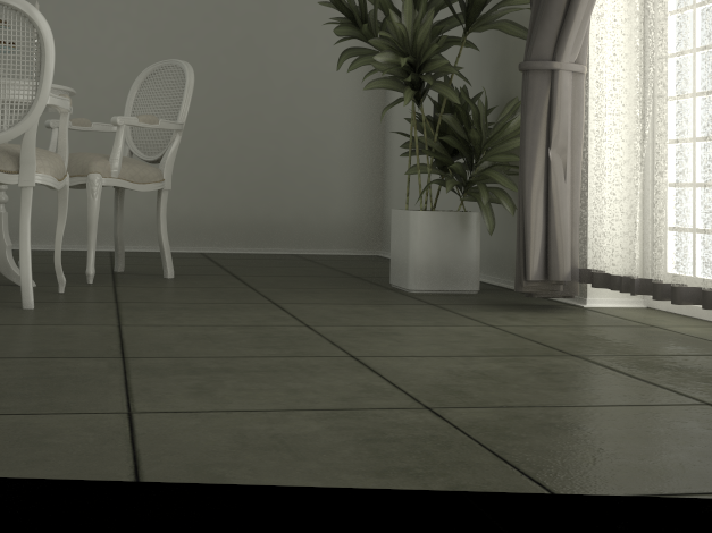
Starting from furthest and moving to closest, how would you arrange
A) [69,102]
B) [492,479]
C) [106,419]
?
[69,102]
[106,419]
[492,479]

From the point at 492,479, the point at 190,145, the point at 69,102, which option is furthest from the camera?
the point at 190,145

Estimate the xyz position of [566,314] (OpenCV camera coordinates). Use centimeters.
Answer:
(77, 17, 378)

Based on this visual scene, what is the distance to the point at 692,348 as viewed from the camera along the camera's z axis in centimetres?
302

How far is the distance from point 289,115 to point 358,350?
422 centimetres

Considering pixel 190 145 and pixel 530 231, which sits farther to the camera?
pixel 190 145

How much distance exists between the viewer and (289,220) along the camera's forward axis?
22.3ft

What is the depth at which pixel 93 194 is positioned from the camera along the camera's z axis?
427cm

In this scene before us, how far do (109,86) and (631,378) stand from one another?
4780 millimetres

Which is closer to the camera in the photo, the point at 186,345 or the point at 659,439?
the point at 659,439

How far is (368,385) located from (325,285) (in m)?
2.36

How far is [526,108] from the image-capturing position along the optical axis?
3.81 m

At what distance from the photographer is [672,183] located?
3.37 m

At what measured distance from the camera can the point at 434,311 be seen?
12.3ft

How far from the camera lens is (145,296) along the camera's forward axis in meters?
3.89

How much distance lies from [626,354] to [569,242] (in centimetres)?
102

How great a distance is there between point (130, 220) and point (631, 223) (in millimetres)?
3826

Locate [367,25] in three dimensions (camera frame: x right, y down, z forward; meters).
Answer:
(0.05, -1.05, 4.32)

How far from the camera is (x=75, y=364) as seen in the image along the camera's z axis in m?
2.39

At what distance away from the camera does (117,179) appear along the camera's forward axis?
14.3 ft

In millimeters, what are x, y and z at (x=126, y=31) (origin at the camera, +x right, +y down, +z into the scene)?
(-1519, -1547, 6442)

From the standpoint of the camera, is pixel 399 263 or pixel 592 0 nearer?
pixel 592 0

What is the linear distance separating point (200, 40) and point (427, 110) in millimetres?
1677
